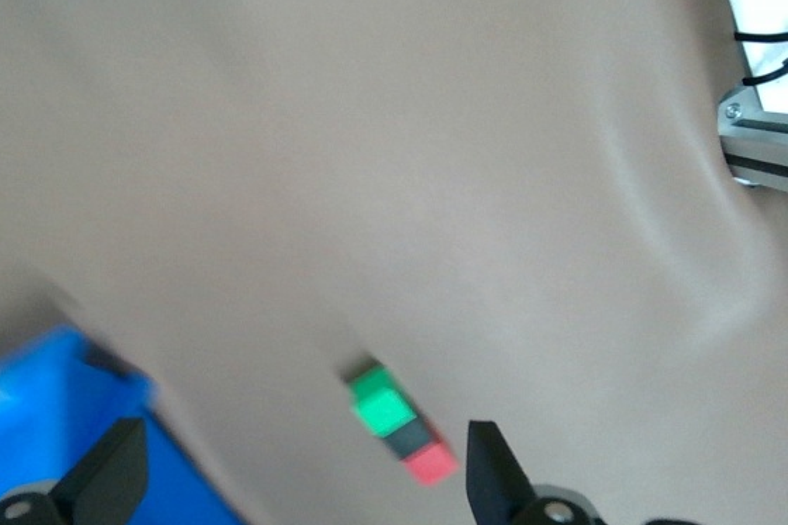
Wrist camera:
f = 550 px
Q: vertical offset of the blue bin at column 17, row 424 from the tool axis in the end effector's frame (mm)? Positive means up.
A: -107
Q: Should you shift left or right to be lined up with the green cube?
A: right
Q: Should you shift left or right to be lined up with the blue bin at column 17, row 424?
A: left
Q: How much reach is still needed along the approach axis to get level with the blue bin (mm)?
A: 272
